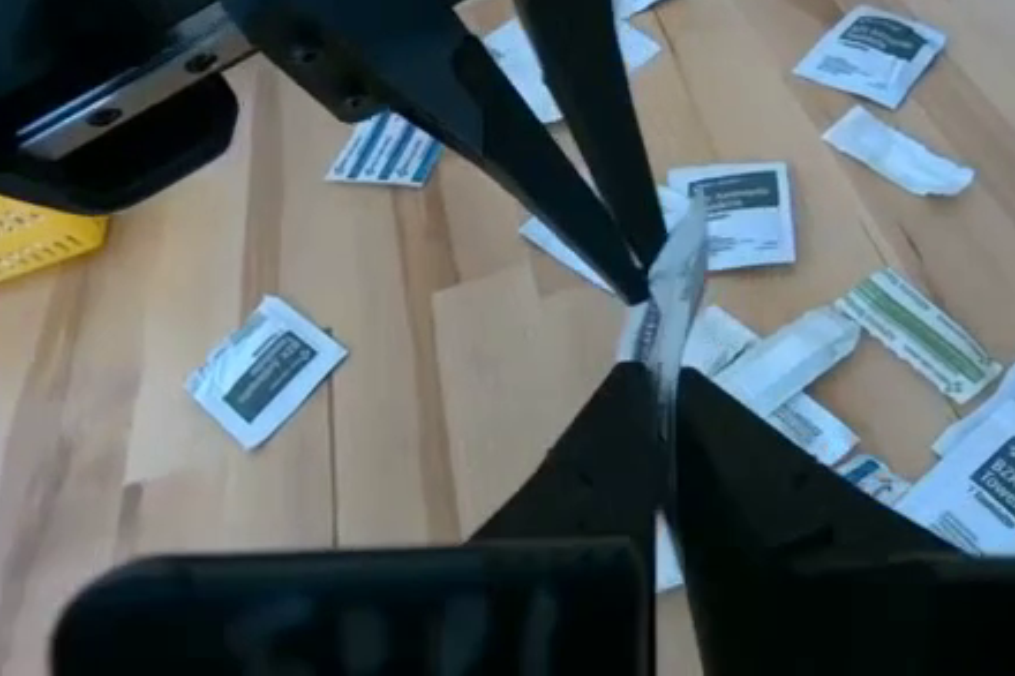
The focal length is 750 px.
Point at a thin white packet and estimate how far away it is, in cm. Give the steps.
Pixel: (877, 144)
Edges: (839, 123), (959, 191)
Apparent size = √((959 − 839)² + (191 − 123)²) = 138 px
Physical size ≈ 5.7 cm
Distance = focal length × physical size ÷ apparent size = 750 × 5.7 ÷ 138 = 31.0 cm
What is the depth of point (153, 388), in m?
0.310
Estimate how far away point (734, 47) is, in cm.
35.8
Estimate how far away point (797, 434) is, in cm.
24.1
